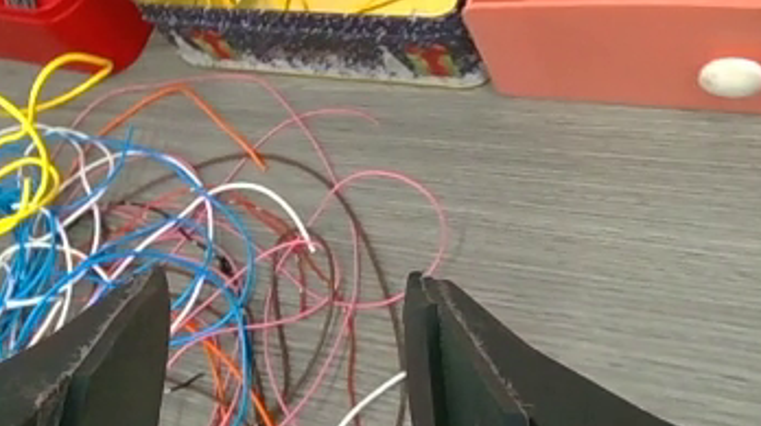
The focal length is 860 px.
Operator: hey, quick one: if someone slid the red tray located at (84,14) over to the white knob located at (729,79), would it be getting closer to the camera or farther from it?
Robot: Closer.
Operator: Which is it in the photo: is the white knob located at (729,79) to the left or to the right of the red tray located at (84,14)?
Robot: Right.
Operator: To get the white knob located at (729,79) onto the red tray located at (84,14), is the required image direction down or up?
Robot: Up.
